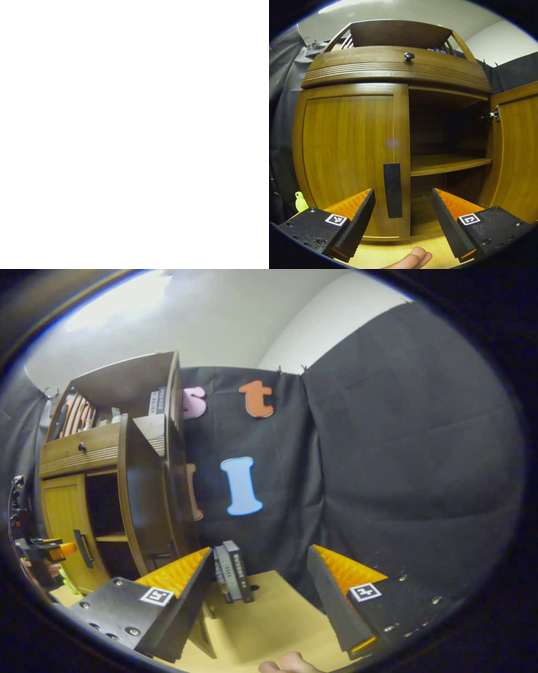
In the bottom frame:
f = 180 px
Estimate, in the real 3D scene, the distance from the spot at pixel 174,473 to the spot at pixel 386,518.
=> 32.9 inches
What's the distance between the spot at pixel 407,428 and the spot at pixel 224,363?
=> 103.7 inches
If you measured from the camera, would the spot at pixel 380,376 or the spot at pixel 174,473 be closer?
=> The spot at pixel 174,473
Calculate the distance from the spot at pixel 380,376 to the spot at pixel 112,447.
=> 43.8 inches
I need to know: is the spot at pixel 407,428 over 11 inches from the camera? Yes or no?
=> Yes
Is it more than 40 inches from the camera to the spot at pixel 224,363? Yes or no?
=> Yes
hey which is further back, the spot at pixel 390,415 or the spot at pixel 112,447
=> The spot at pixel 390,415
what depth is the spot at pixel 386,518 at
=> 24.7 inches
